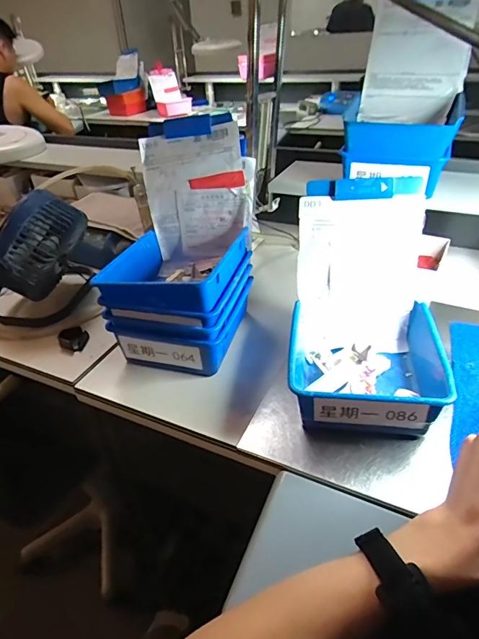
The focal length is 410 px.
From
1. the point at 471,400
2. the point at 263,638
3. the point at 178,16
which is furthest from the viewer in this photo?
the point at 178,16

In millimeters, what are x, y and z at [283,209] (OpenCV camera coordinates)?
(83, -206, 765)

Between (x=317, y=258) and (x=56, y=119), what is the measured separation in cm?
189.7

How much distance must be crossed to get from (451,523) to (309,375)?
23.5 centimetres

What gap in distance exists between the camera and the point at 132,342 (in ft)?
1.718

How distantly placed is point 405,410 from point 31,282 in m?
0.544

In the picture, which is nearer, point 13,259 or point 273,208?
point 13,259

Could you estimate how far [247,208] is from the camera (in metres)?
0.556

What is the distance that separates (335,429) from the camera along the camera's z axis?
0.441m

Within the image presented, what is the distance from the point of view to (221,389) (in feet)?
1.694

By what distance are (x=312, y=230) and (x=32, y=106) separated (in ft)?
6.250

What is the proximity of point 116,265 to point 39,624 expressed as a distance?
105.8 cm

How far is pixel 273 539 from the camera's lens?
1.276ft

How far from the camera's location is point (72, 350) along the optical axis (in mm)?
580

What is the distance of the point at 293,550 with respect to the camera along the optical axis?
38.2 centimetres

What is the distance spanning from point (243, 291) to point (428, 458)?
0.333m

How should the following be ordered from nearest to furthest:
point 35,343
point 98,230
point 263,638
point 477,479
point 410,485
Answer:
1. point 263,638
2. point 477,479
3. point 410,485
4. point 35,343
5. point 98,230

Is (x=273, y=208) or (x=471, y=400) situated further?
(x=273, y=208)

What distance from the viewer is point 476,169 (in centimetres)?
71.8

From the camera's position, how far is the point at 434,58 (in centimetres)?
59.8

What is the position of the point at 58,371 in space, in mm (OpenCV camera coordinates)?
(-243, 70, 548)

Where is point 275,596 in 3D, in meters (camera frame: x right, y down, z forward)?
(0.026, 0.204, 0.301)
